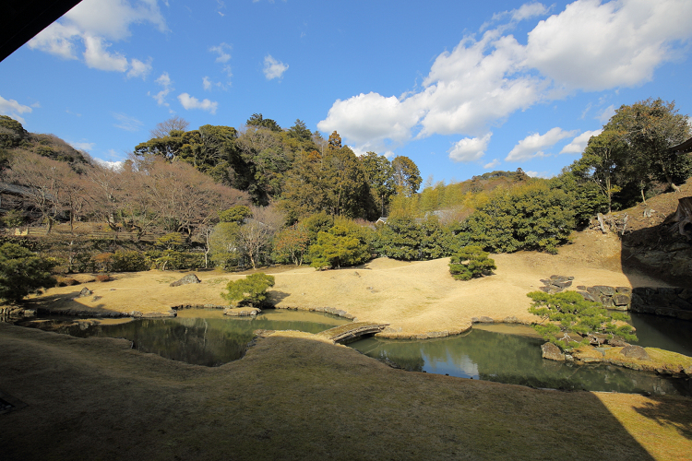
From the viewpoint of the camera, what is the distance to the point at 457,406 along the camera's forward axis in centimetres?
500

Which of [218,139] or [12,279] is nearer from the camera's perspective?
[12,279]

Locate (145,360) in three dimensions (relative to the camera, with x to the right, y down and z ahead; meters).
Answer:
(-4.81, 3.11, 7.04)

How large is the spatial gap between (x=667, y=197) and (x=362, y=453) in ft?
83.9

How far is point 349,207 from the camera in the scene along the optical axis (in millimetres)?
29969

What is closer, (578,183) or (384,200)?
(578,183)

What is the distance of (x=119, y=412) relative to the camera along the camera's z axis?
4.09 m

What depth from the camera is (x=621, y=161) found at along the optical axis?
20.8 meters

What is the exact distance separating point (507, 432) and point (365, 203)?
1214 inches

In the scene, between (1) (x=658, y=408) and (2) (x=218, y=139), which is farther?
(2) (x=218, y=139)

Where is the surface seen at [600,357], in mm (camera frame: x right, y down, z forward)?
(7173, 3580, 8281)

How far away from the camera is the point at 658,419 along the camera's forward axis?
4.65 meters

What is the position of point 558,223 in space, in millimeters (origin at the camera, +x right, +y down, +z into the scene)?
(14629, -476, 20188)

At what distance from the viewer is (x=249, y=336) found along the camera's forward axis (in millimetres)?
11281

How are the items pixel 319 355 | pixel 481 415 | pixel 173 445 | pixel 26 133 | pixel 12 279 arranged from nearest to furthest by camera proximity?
pixel 173 445
pixel 481 415
pixel 319 355
pixel 12 279
pixel 26 133

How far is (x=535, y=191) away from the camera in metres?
21.3

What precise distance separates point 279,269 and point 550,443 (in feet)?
67.4

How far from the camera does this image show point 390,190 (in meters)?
40.2

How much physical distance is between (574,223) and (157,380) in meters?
24.5

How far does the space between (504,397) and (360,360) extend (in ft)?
11.0

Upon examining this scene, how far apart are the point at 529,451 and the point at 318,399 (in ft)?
10.0

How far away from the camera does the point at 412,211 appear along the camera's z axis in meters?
29.2

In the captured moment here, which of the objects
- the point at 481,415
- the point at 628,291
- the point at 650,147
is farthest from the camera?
the point at 650,147
